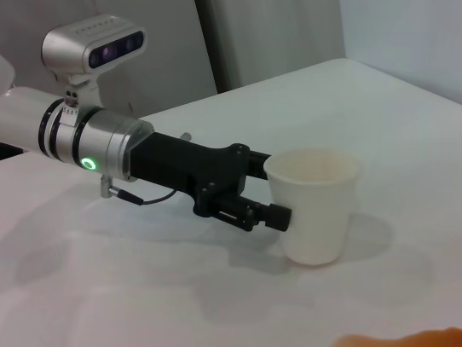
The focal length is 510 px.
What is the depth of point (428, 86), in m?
0.733
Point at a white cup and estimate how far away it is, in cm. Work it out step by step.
Position in the image: (317, 238)
Opposite edges: (307, 148), (333, 260)
Apparent size = √((333 - 307)² + (260 - 148)²) = 115 px
Physical size ≈ 9.7 cm
Depth = focal length · physical size / apparent size = 510 · 9.7 / 115 = 43.0 cm
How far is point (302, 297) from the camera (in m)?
0.409
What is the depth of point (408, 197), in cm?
50.6
